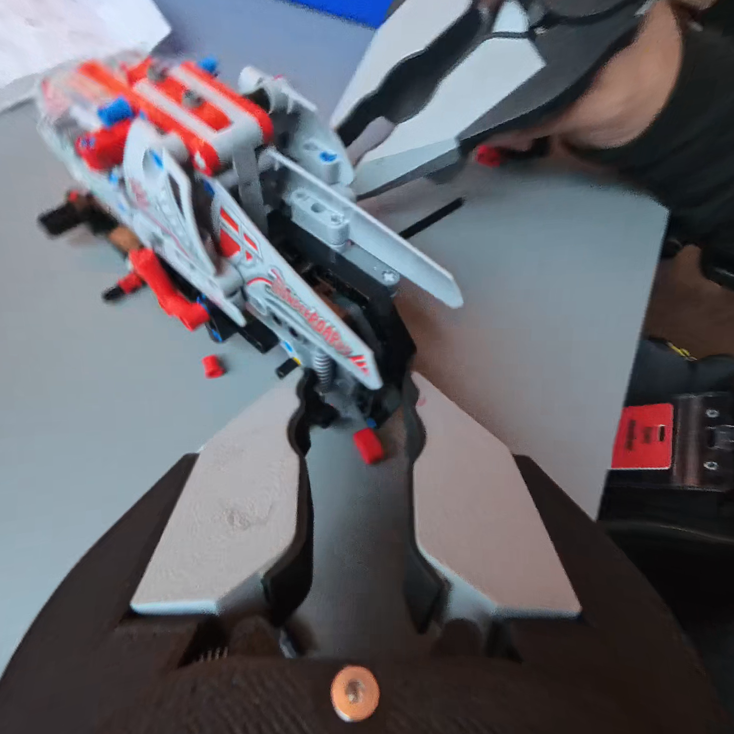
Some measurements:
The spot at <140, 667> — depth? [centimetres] 5.1 centimetres
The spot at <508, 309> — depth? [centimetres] 22.7 centimetres
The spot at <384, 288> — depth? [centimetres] 13.1 centimetres
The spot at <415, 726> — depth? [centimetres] 4.3 centimetres
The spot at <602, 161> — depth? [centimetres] 26.8 centimetres
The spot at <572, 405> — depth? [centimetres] 20.3 centimetres
